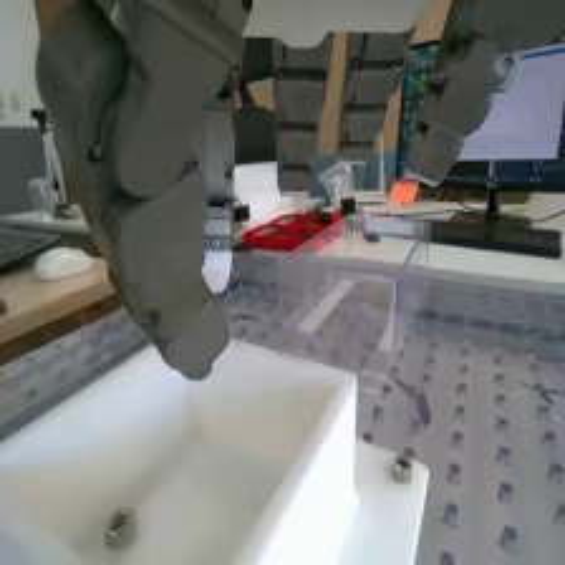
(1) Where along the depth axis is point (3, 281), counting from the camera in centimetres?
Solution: 61.0
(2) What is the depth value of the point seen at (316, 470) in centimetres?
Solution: 11.4
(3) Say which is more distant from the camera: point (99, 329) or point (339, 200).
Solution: point (339, 200)
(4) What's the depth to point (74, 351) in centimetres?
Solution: 30.6
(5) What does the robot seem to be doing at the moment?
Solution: Possibly reaching for a small metal part
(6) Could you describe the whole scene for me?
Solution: A grey robotic hand with jointed fingers hangs over a white open box that has a small metal piece inside. The work surface is covered with a clear, patterned sheet, and a transparent plastic box stands on it. Behind are desks with a computer screen, a keyboard, a white mouse and a red tray.
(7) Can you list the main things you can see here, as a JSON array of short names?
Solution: ["grey robotic hand", "white open box", "small metal fasteners", "clear plastic box", "red tray", "white computer mouse", "keyboard", "computer screen", "orange paper note", "desk"]
